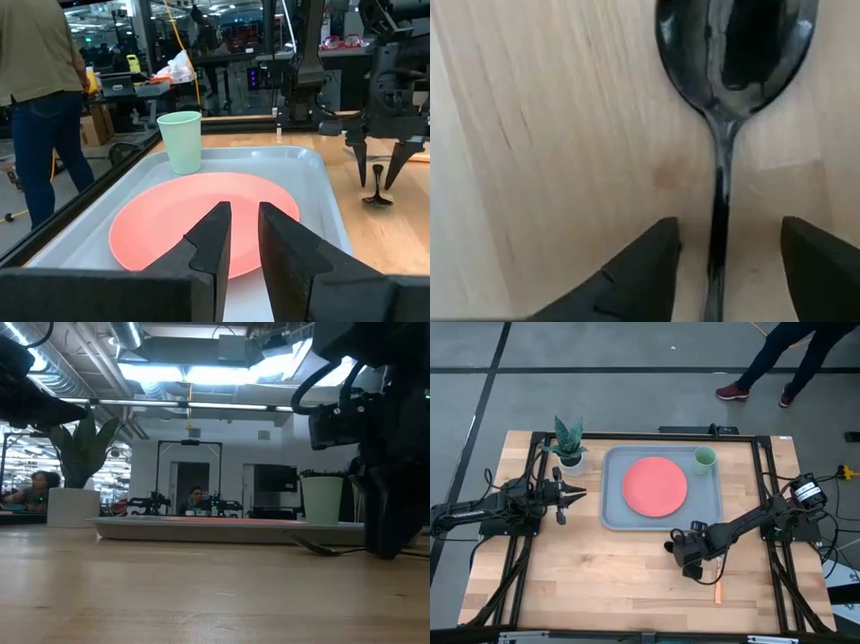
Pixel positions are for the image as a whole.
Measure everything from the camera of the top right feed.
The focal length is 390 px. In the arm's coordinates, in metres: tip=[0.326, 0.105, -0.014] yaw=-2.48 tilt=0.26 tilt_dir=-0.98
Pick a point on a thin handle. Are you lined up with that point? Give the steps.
Thin handle: at (718, 232)
Spot straight below the gripper: (737, 239)
Gap right in the image ~ -0.007 m
Gap up in the image ~ 0.003 m
Image right, in the arm's axes = (cos(yaw), sin(yaw)) = (cos(-2.48), sin(-2.48)) = (-0.789, -0.614)
Image up, in the arm's axes = (-sin(yaw), cos(yaw)) = (0.614, -0.789)
Move = gap right * image right + gap up * image up = -0.007 * (-0.789, -0.614) + 0.003 * (0.614, -0.789) = (0.007, 0.002) m
Goal = tip + move = (0.326, 0.105) + (0.007, 0.002) = (0.333, 0.107) m
Length of the move = sqrt(0.007**2 + 0.002**2) = 0.007 m
Lined up (within 0.02 m)? 0.007 < 0.02, so yes
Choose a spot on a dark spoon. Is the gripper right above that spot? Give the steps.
Dark spoon: at (733, 29)
Spot straight below the gripper: (737, 239)
Gap right in the image ~ -0.004 m
Gap up in the image ~ 0.054 m
Image right, in the arm's axes = (cos(yaw), sin(yaw)) = (cos(-2.48), sin(-2.48)) = (-0.789, -0.614)
Image up, in the arm's axes = (-sin(yaw), cos(yaw)) = (0.614, -0.789)
Move = gap right * image right + gap up * image up = -0.004 * (-0.789, -0.614) + 0.054 * (0.614, -0.789) = (0.036, -0.040) m
Goal = tip + move = (0.326, 0.105) + (0.036, -0.040) = (0.362, 0.065) m
Length of the move = sqrt(0.036**2 + (-0.040)**2) = 0.054 m
Lined up (within 0.02 m)? 0.054 >= 0.02, so no
